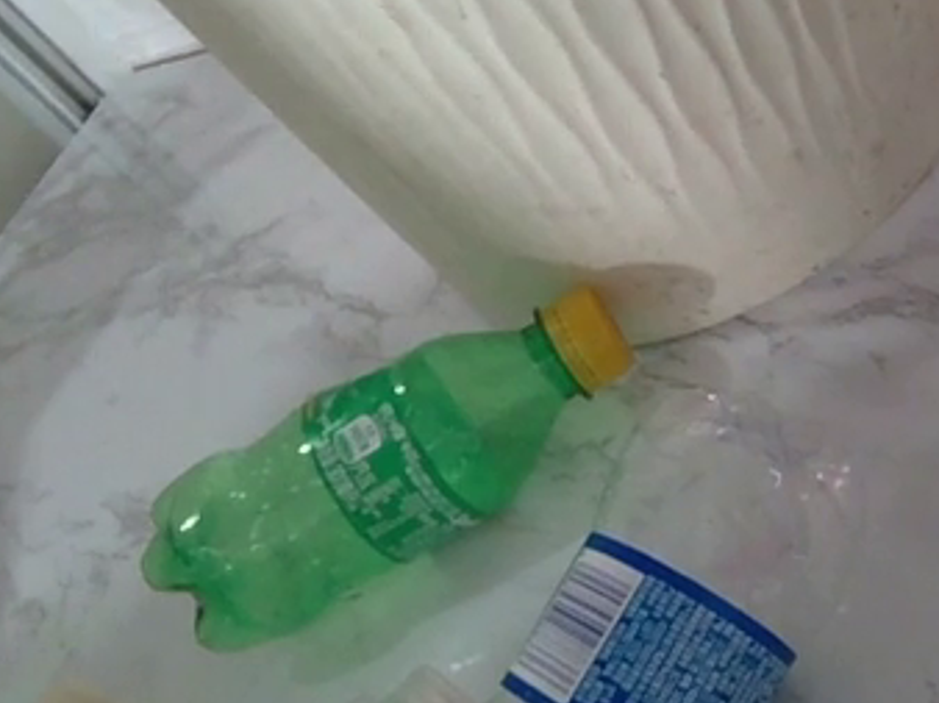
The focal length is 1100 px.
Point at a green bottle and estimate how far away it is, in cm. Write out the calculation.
Pixel: (365, 473)
Edge pixels: (169, 591), (619, 332)
Size in the image = sqrt((619 - 169)^2 + (591 - 332)^2) = 519 px
Actual size: about 15.8 cm
Distance = focal length * actual size / size in the image = 1100 * 15.8 / 519 = 33.5 cm
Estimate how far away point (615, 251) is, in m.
0.324
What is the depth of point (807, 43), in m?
0.291
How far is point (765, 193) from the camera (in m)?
0.317
